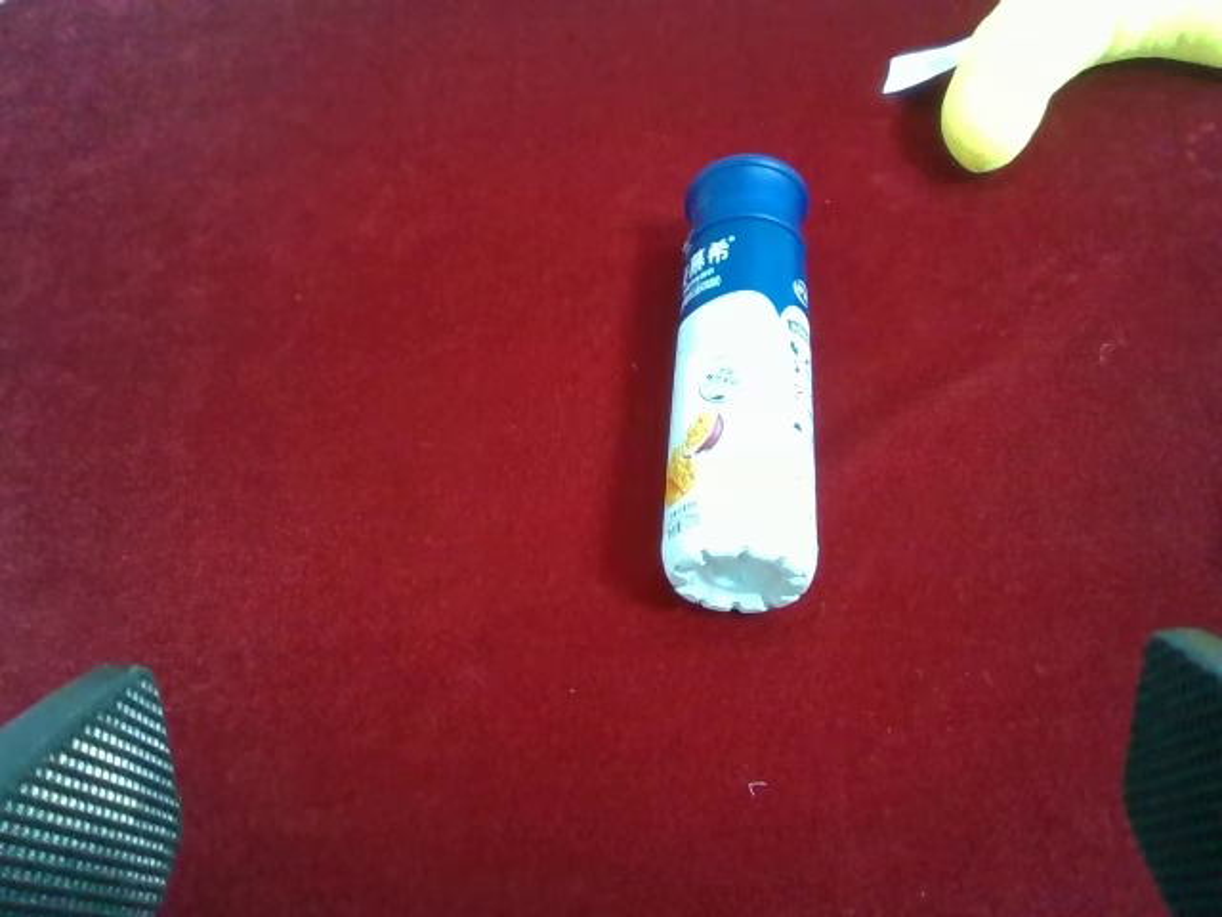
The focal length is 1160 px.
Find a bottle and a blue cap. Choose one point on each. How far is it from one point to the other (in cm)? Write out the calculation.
Bottle: at (739, 539), depth: about 35.1 cm
Blue cap: at (739, 186), depth: about 44.1 cm
Offset across the image: about 12.8 cm
Depth offset = 44.1 - 35.1 = 9.0 cm
Total distance = sqrt(offset across the image^2 + depth offset^2) = sqrt(12.8^2 + 9.0^2) = 15.6 cm
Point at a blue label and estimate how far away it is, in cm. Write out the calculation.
Position in the image: (749, 253)
Edges: (686, 268), (805, 264)
Size in pixels = sqrt((805 - 686)^2 + (268 - 264)^2) = 119 px
Actual size: about 4.3 cm
Distance from the camera = focal length * actual size / size in pixels = 1160 * 4.3 / 119 = 41.9 cm
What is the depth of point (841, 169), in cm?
50.6
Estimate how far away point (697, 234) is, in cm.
44.0
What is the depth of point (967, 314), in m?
0.457
